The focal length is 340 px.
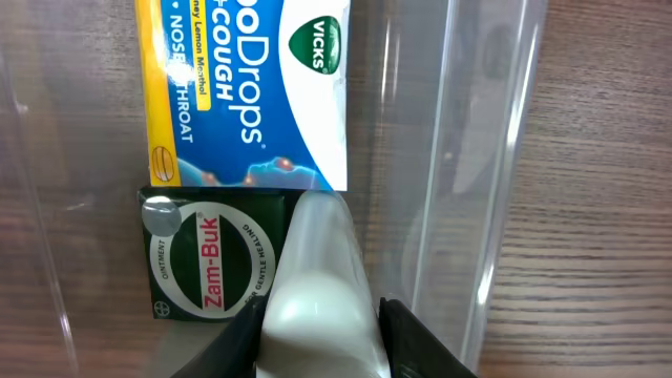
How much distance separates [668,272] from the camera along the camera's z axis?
199 mm

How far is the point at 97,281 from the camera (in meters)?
0.183

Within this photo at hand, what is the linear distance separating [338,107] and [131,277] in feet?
0.481

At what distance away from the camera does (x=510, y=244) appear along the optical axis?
189mm

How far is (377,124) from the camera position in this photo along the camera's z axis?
0.167m

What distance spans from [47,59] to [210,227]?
0.109m

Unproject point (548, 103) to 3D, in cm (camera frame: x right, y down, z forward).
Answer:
(10.8, -4.2, 16.9)

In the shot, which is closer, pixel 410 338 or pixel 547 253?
pixel 410 338

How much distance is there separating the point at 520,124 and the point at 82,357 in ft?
0.897

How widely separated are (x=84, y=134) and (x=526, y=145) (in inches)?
8.63

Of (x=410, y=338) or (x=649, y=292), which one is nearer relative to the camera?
(x=410, y=338)

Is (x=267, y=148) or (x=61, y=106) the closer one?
(x=267, y=148)

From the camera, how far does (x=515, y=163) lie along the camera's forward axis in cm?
17.6

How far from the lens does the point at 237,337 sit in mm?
68

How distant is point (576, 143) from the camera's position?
0.175 metres

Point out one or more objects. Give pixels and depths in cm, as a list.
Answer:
- small whitish rounded bottle (320, 294): 8.1 cm
- green Zam-Buk box (211, 257): 14.4 cm

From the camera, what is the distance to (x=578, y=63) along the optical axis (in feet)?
0.539

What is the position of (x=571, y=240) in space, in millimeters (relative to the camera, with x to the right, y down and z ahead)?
(135, 30, 190)
